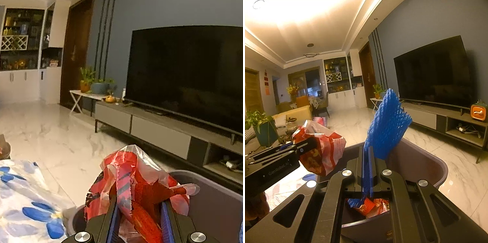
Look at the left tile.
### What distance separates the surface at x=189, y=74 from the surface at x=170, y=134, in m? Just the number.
0.55

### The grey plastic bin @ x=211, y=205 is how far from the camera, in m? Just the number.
0.27

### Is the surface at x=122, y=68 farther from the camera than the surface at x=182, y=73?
yep

